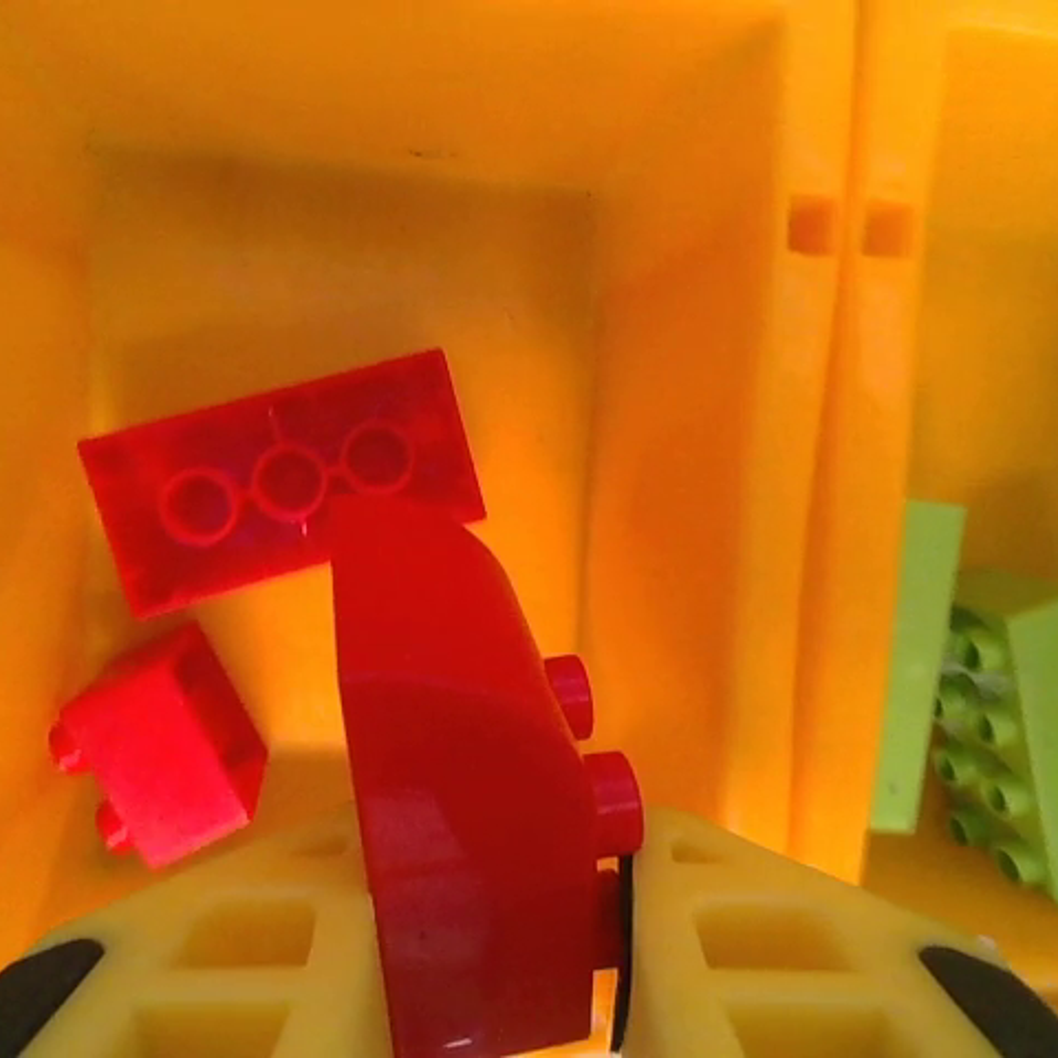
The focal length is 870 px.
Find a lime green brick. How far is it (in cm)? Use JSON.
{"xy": [931, 523], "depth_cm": 16.1}
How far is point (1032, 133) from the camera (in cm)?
13.4
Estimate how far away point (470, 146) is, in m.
0.156
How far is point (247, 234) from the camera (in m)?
0.166
